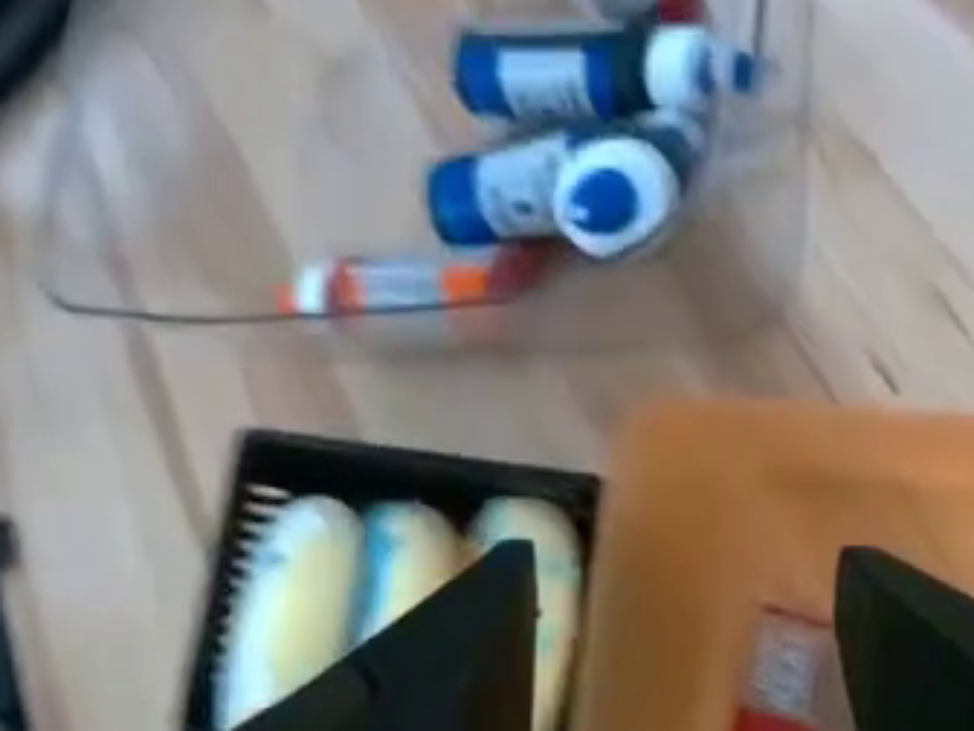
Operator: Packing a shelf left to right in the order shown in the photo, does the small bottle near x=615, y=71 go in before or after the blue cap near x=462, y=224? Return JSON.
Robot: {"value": "after"}
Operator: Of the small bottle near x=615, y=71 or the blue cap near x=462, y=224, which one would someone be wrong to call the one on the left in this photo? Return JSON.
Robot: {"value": "the small bottle"}
